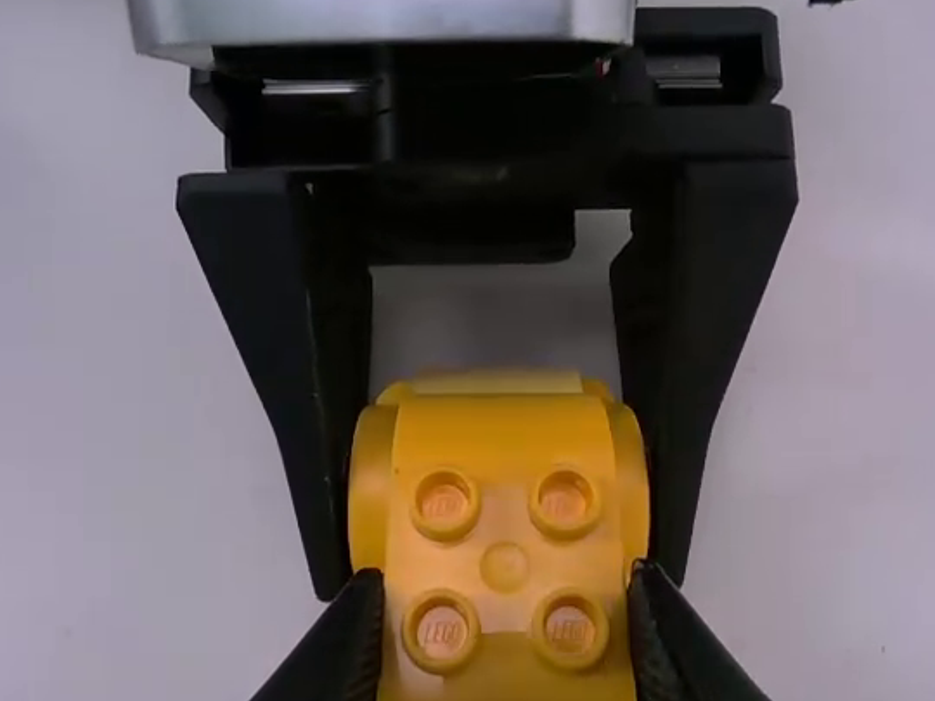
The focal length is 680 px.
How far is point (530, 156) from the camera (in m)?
0.108
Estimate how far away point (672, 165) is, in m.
0.107
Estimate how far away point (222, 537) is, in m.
0.147
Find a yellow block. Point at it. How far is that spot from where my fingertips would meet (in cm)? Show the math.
Where the fingertips would meet: at (505, 604), depth: about 9.5 cm
Yellow block: at (501, 485), depth: about 9.4 cm
Ahead = object depth - fingertip depth = 9.4 - 9.5 = -0.1 cm
Right of the fingertips: about -0.1 cm
Down from the fingertips: about -1.7 cm
Distance = sqrt(ahead^2 + right^2 + down^2) = sqrt((-0.1)^2 + (-0.1)^2 + (-1.7)^2) = 1.7 cm
